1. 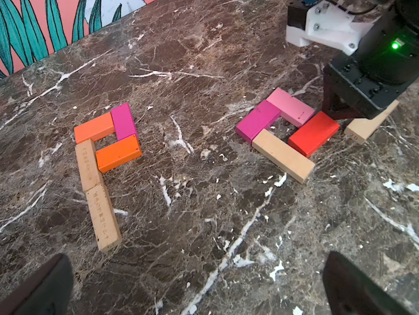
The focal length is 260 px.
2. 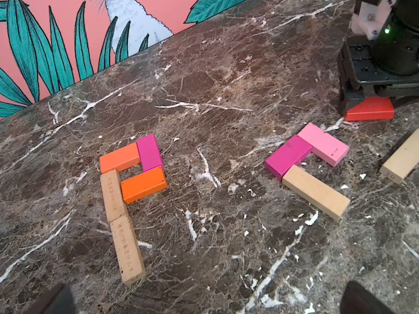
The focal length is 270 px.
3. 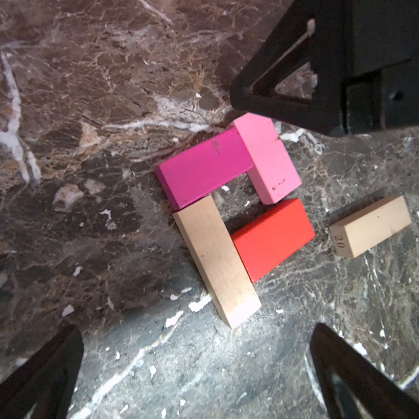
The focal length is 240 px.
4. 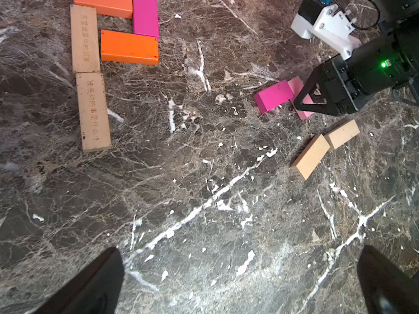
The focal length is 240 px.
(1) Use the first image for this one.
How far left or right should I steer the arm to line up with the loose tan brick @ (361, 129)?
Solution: right 0.208 meters
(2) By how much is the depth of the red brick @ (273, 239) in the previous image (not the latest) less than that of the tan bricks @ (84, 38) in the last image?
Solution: 0.098 meters
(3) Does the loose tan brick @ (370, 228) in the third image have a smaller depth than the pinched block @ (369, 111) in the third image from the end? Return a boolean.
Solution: true
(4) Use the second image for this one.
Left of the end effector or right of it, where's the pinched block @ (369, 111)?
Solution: right
